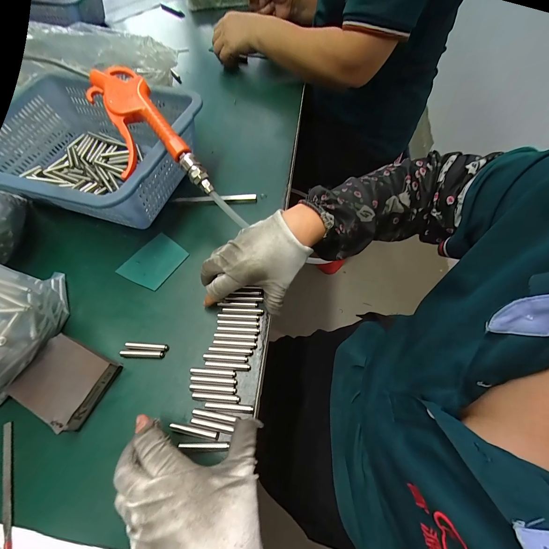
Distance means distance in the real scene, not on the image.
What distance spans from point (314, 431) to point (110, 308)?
399 mm

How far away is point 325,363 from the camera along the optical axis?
525 mm

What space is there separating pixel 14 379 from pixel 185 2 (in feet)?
3.685

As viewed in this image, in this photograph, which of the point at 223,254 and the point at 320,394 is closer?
the point at 223,254

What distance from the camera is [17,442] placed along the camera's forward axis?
0.862 feet

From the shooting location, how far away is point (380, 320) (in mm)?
473

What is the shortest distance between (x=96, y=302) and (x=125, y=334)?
0.240ft

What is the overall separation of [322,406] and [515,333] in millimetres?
401

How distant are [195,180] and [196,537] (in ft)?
1.040

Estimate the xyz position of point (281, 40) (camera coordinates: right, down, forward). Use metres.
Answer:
(0.013, -0.462, 0.519)

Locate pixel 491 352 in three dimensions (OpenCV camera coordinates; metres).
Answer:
(0.144, 0.051, 0.174)

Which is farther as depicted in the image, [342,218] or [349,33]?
[349,33]

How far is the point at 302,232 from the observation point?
259 mm

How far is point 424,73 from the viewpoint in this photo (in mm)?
579

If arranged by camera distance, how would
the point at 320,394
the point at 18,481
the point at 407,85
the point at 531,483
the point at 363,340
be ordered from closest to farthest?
the point at 531,483
the point at 18,481
the point at 363,340
the point at 320,394
the point at 407,85

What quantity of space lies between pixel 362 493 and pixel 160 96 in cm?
61.5

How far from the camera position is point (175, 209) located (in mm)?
409

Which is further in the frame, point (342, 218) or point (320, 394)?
point (320, 394)

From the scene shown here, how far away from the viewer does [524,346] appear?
16.3cm

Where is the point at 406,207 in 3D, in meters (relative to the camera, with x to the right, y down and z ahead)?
(0.141, -0.072, 0.280)

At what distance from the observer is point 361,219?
27.3cm

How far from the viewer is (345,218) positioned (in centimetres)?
25.9

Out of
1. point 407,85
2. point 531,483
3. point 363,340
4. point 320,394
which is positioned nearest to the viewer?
point 531,483
